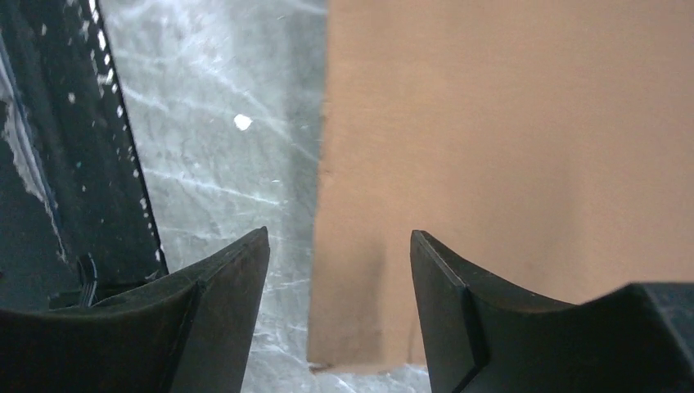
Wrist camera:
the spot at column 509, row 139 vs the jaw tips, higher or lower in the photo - Higher.
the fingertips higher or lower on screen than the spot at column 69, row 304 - Higher.
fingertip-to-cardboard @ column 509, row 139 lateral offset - 8.3 centimeters right.
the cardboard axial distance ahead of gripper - 5.3 centimeters.
